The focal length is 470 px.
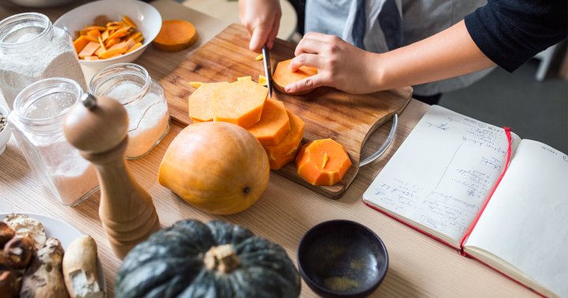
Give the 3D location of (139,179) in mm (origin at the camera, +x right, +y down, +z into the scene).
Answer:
(-290, 61, 932)

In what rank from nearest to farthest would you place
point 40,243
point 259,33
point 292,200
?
point 40,243, point 292,200, point 259,33

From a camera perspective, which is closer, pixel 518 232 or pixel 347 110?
pixel 518 232

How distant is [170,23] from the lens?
1.35 m

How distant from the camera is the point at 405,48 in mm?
1079

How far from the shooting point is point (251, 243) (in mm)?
626

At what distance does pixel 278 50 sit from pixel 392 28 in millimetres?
319

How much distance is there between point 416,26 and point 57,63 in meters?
0.91

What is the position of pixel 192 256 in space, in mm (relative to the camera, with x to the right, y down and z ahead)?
(-117, 137, 593)

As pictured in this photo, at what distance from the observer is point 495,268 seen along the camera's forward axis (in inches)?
30.9

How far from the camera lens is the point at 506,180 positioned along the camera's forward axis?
89 centimetres

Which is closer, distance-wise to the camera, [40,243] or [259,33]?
[40,243]

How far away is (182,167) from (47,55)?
42cm

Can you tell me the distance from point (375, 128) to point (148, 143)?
1.62 ft

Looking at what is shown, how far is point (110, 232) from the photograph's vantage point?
2.44ft

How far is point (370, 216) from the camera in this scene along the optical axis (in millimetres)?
878

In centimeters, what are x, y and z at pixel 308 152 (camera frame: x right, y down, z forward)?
(5, 1, 93)

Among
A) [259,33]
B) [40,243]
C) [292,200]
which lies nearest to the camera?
[40,243]

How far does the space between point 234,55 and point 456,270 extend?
0.75 metres

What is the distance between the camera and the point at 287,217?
87 cm

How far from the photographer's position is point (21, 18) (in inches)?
39.1

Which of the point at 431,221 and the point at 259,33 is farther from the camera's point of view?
the point at 259,33

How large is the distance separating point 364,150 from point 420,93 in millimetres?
487
